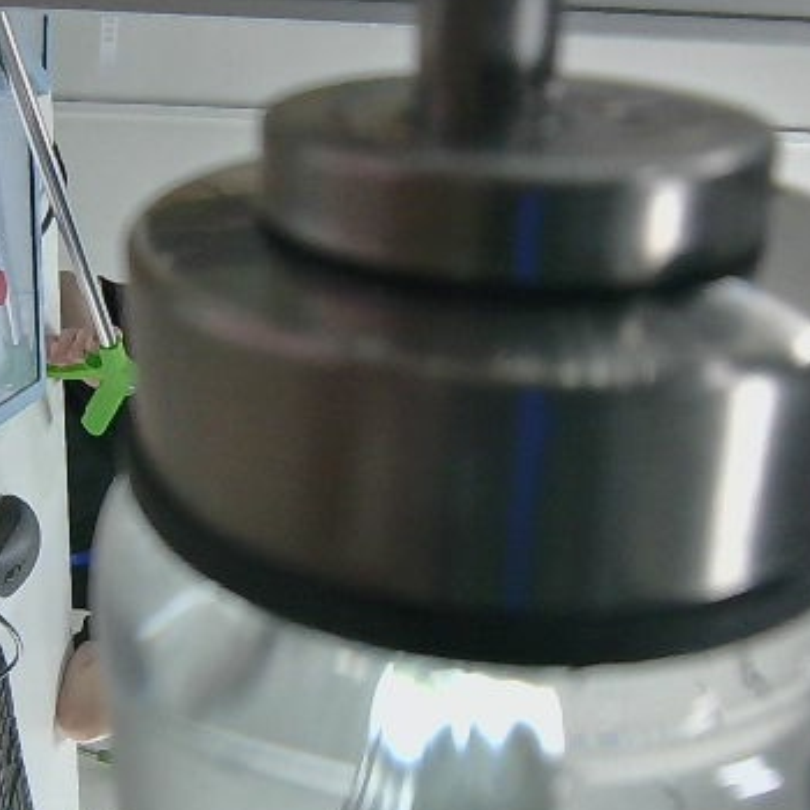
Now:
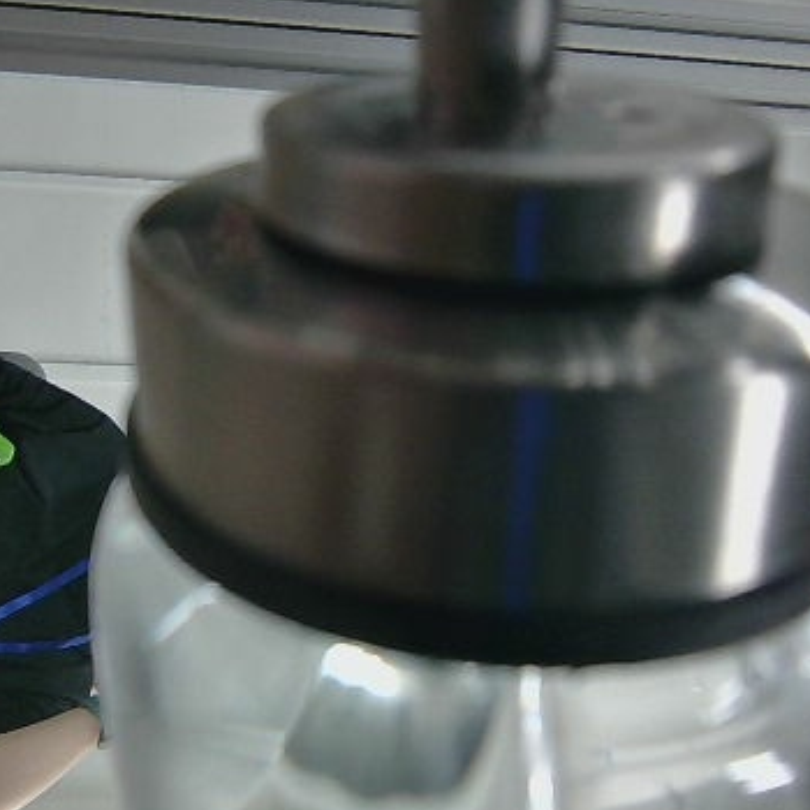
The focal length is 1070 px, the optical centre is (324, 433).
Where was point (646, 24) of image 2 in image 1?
out of view
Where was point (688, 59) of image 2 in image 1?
out of view
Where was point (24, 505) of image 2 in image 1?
hidden
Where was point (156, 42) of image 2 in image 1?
out of view
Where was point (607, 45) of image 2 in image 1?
out of view
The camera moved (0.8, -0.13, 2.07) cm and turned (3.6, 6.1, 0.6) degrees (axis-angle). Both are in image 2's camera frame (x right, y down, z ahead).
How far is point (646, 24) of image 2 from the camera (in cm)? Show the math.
In image 1: out of view, so can't triangulate
Depth ≈ 53.6 cm
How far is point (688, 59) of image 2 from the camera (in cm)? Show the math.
In image 1: out of view, so can't triangulate
Depth ≈ 54.3 cm
